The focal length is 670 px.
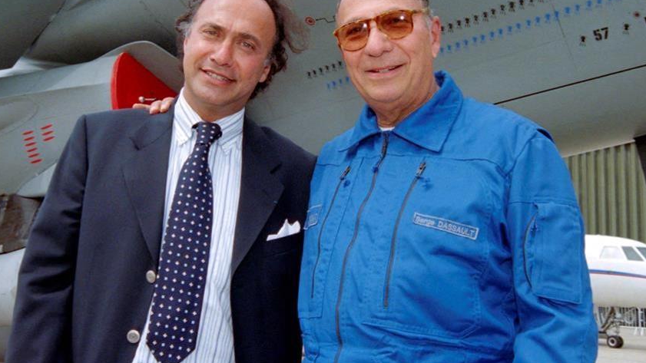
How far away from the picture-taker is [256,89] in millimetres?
2809

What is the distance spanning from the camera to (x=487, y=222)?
1.69 meters

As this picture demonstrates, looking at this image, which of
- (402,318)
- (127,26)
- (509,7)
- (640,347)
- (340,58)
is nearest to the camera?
(402,318)

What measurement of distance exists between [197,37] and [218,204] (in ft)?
1.91

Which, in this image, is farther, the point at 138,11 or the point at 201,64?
the point at 138,11

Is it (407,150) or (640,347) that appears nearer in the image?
(407,150)

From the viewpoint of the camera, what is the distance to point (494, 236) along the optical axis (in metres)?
1.70

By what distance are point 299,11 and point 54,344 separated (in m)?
3.23

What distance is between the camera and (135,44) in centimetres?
508

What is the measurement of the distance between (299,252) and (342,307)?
598 millimetres

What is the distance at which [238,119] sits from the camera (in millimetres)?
2461

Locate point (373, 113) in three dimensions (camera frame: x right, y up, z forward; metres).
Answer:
(0.16, 0.21, 2.10)

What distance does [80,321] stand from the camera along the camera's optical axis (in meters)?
2.04

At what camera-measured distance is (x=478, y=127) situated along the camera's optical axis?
1.82m

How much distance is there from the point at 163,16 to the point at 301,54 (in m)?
1.39

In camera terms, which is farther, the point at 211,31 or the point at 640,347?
the point at 640,347

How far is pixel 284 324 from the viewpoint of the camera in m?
2.25

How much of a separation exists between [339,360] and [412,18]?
0.98 m

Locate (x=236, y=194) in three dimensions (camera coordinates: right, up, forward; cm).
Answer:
(-30, -4, 232)

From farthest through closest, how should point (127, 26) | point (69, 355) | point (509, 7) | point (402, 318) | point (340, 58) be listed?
point (127, 26) > point (340, 58) > point (509, 7) > point (69, 355) > point (402, 318)

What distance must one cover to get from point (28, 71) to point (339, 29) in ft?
15.9

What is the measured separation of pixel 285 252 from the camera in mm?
2268

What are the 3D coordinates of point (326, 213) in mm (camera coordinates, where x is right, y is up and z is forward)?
(9, -94, 1983)
